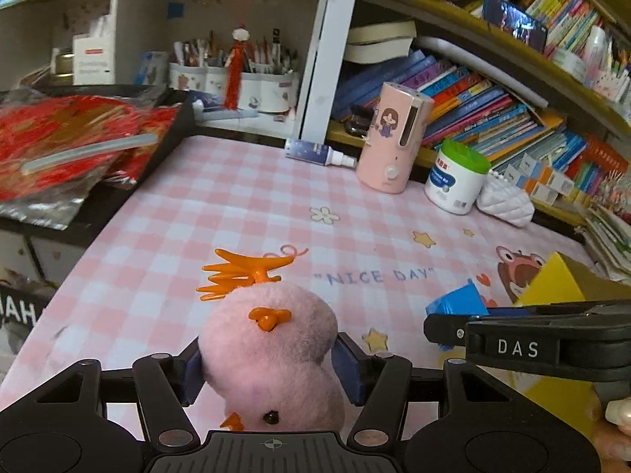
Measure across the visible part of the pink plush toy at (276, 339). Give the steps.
True span ≈ 5.2 cm
Opposite edges: (198, 342), (334, 338)
Apparent span = √((334 - 198)² + (342 - 338)²) = 136 px
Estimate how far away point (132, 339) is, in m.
0.25
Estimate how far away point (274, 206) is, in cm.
41.8
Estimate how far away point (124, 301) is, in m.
0.27
